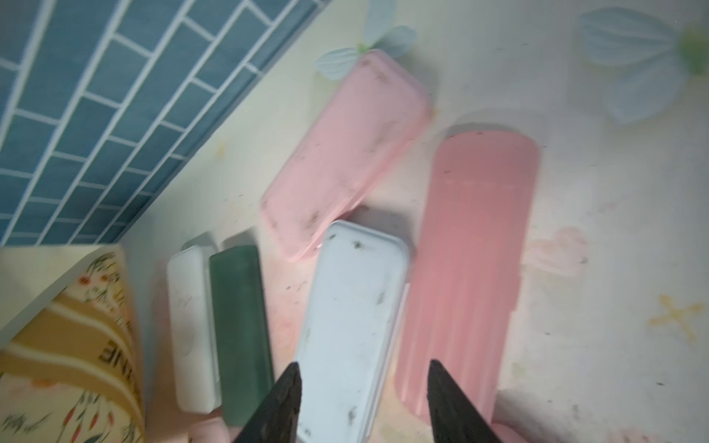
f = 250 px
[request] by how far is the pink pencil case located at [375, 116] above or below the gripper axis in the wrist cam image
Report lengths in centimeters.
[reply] 7.2 cm up
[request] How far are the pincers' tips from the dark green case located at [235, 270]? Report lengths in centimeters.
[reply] Approx. 26.0 cm
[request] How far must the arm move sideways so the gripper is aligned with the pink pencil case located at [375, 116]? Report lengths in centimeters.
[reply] 1.4 cm to the right
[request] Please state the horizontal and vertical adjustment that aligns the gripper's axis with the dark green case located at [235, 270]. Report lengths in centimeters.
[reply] 15.3 cm to the left; 9.2 cm down
